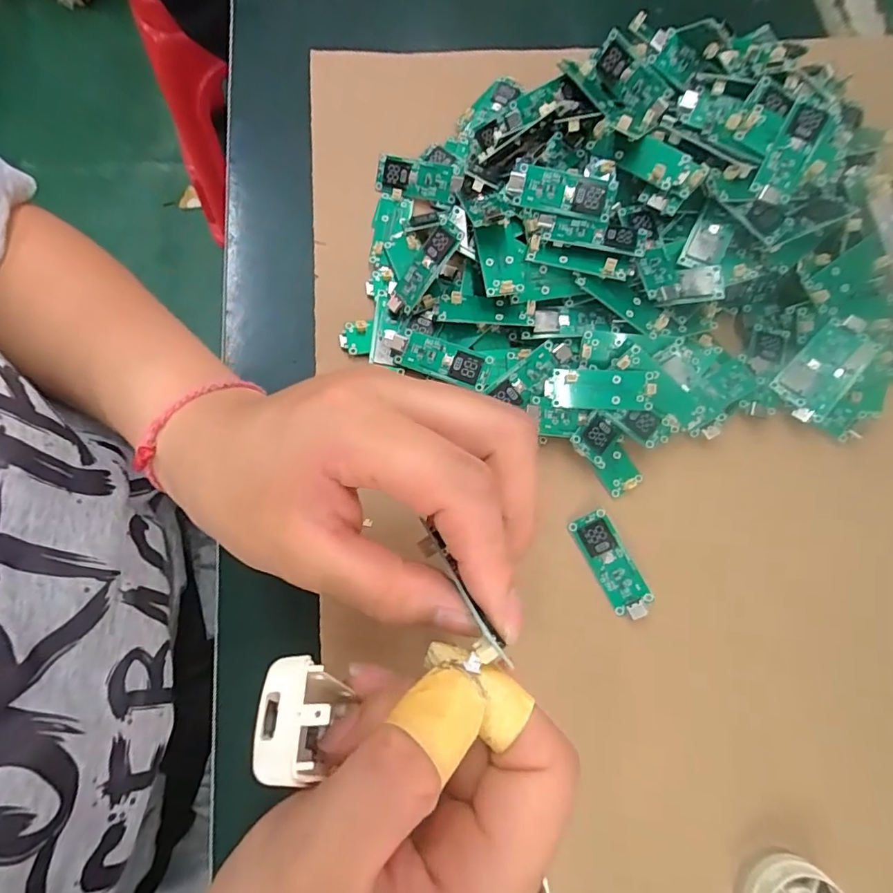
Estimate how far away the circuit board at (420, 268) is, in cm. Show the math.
Opposite edges: (454, 224), (394, 315)
Actual size: about 5.5 cm
Size in pixels = sqrt((454 - 394)^2 + (315 - 224)^2) = 109 px
Focal length: about 510 px
Distance from the camera = focal length * actual size / size in pixels = 510 * 5.5 / 109 = 25.7 cm
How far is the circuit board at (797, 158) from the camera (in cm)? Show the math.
Opposite edges: (818, 104), (765, 203)
Actual size: about 5.3 cm
Size in pixels = sqrt((818 - 765)^2 + (203 - 104)^2) = 112 px
Distance from the camera = focal length * actual size / size in pixels = 510 * 5.3 / 112 = 24.1 cm
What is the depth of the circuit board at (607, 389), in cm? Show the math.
Opposite edges: (544, 388), (655, 391)
Actual size: about 5.4 cm
Size in pixels = sqrt((655 - 544)^2 + (391 - 388)^2) = 111 px
Distance from the camera = focal length * actual size / size in pixels = 510 * 5.4 / 111 = 24.8 cm
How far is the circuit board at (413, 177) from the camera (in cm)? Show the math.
Opposite edges: (377, 168), (460, 184)
Actual size: about 4.7 cm
Size in pixels = sqrt((460 - 377)^2 + (184 - 168)^2) = 85 px
Distance from the camera = focal length * actual size / size in pixels = 510 * 4.7 / 85 = 28.2 cm
